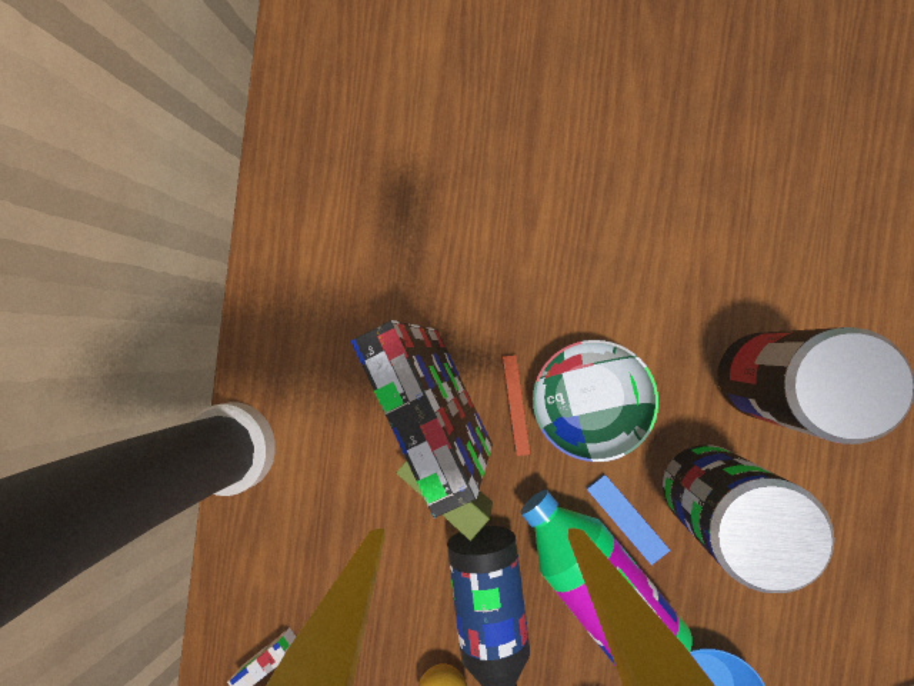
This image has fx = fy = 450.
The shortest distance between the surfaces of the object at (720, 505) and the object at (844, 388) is 3 centimetres.
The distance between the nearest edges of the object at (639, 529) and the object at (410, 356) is 9 centimetres.
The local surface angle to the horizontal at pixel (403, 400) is 0 degrees.
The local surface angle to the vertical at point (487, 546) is 1 degree.
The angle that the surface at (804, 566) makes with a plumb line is 90 degrees.
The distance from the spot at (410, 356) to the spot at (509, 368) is 15 centimetres.
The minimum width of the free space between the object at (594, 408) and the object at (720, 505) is 4 centimetres.
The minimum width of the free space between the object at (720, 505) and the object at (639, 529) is 2 centimetres.
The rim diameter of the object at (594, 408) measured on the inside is 10 centimetres.
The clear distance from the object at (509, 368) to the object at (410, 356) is 2 centimetres.
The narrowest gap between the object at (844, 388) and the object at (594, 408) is 6 centimetres.
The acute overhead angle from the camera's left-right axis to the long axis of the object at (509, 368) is 82 degrees.
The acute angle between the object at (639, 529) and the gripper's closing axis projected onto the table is 49 degrees.
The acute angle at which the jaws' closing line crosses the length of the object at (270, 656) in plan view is 40 degrees.
